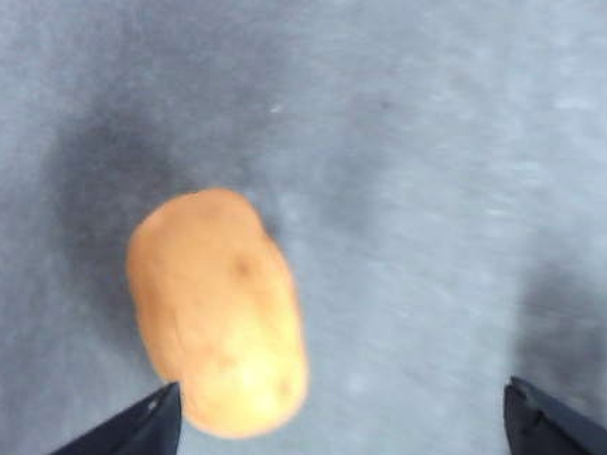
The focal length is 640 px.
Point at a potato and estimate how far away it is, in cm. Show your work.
Position in the image: (212, 291)
Opposite edges: (191, 194), (245, 436)
Size in the image = √((245 − 191)² + (436 − 194)²) = 248 px
True size ≈ 9.3 cm
Distance from the camera = focal length × true size ÷ size in the image = 640 × 9.3 ÷ 248 = 24.0 cm
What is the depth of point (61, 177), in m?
0.25
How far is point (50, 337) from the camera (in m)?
0.25
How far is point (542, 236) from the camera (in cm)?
38.2
